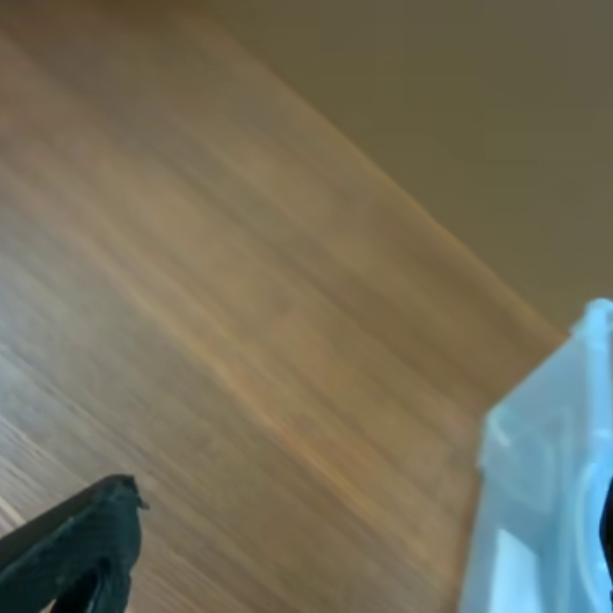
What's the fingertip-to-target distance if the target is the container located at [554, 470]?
About 10.3 inches.

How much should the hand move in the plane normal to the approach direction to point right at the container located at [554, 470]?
Right 4.2 inches / down 6.2 inches.

